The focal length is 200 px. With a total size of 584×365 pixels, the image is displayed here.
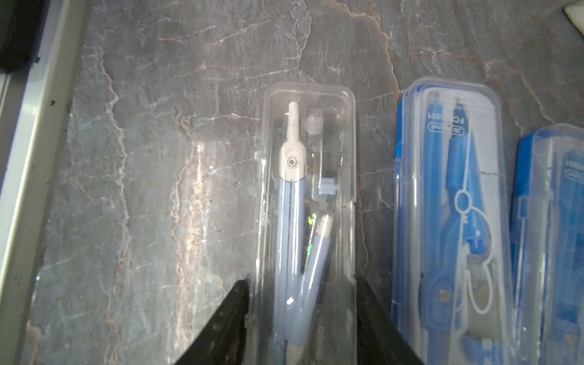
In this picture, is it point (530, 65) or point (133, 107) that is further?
point (530, 65)

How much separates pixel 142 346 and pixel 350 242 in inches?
4.06

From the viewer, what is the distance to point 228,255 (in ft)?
0.320

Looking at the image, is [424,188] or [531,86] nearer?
[424,188]

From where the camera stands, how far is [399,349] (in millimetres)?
60

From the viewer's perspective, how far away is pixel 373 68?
11.9 centimetres

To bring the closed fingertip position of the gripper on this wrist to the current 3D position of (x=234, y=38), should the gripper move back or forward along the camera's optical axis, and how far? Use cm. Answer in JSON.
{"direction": "forward", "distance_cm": 2.1}

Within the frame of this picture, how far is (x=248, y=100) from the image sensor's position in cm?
11.1

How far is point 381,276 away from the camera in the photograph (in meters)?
0.102

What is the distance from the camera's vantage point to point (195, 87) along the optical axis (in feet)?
0.360

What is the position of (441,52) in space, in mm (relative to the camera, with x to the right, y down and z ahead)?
(88, -70, 124)

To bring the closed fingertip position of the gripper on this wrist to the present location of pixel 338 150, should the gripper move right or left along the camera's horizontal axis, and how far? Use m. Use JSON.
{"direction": "right", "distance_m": 0.022}

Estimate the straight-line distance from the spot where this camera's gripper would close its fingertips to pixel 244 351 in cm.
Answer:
3.1

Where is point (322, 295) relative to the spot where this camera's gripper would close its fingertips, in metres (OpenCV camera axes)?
(0.012, 0.001, 0.001)

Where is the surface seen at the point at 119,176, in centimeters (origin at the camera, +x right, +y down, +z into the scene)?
(-8.6, 0.0, 10.0)

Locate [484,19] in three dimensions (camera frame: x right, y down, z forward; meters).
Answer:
(0.120, -0.094, 0.130)

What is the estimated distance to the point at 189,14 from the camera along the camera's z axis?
0.116 m

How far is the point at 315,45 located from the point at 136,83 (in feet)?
0.326

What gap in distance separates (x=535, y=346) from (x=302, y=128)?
14.1 centimetres

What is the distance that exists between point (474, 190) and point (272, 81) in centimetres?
11.4

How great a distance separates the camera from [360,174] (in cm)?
10.9

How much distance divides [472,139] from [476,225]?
3.9 centimetres

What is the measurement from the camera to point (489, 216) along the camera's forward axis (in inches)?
3.81

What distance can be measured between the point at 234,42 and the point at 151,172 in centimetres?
7.9
